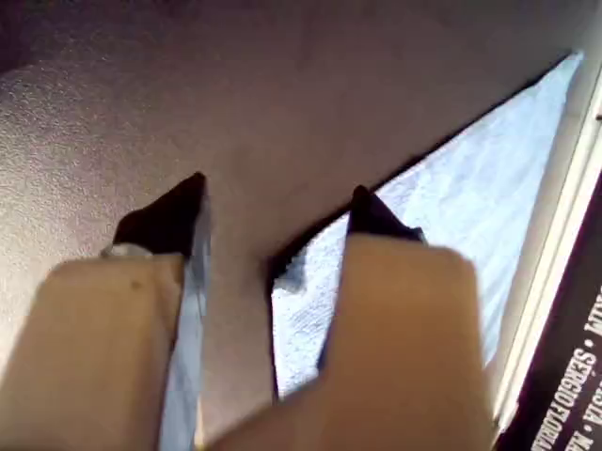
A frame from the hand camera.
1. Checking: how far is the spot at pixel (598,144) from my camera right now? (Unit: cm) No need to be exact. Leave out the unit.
47
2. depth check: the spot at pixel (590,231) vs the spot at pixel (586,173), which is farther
spot at pixel (590,231)
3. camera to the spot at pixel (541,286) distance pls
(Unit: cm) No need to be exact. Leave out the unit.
56
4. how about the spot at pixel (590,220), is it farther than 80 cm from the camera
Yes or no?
no
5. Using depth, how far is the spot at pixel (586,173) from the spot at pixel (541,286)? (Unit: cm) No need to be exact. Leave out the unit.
15
